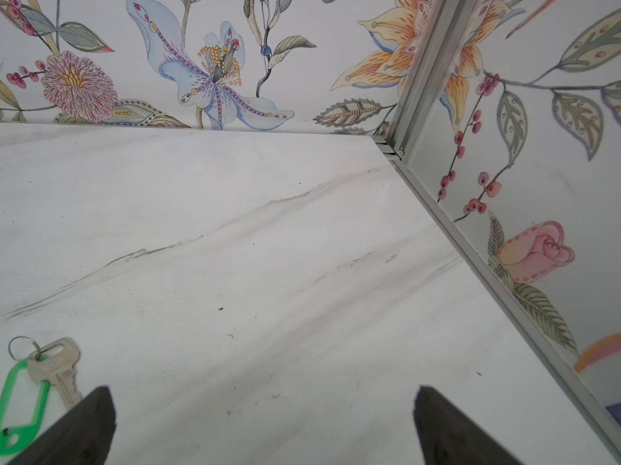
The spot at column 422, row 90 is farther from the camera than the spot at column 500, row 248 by 8.8 centimeters.
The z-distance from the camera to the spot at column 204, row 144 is 36.8 centimeters.
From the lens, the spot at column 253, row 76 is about 41.1 centimeters away.
